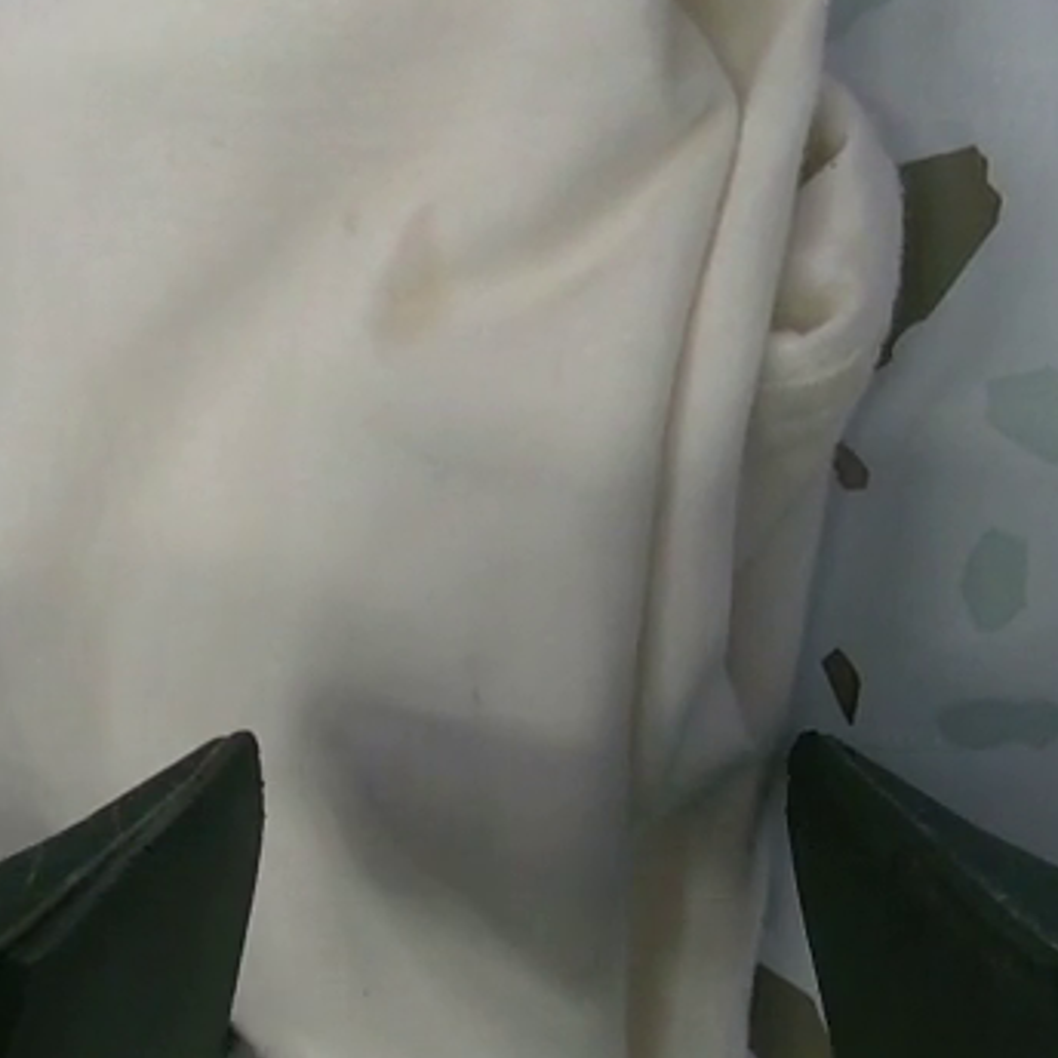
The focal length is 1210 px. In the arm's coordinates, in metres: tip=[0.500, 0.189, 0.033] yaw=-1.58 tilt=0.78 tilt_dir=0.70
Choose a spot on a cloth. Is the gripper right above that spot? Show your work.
Cloth: pixel (309, 312)
Spot straight below the gripper: (525, 766)
Error right in the picture ≈ -0.033 m
Error up in the picture ≈ 0.053 m
Picture right, in the arm's axes = (cos(yaw), sin(yaw)) = (cos(-1.58), sin(-1.58)) = (-0.009, -1.000)
Picture up, in the arm's axes = (-sin(yaw), cos(yaw)) = (1.000, -0.009)
Move = error right · picture right + error up · picture up = -0.033 · (-0.009, -1.000) + 0.053 · (1.000, -0.009) = (0.053, 0.033) m
New position = tip + move = (0.500, 0.189) + (0.053, 0.033) = (0.553, 0.222) m
Distance to move = √(0.053² + 0.033²) = 0.062 m
Lined up (within 0.02 m)? 0.062 ≥ 0.02, so no
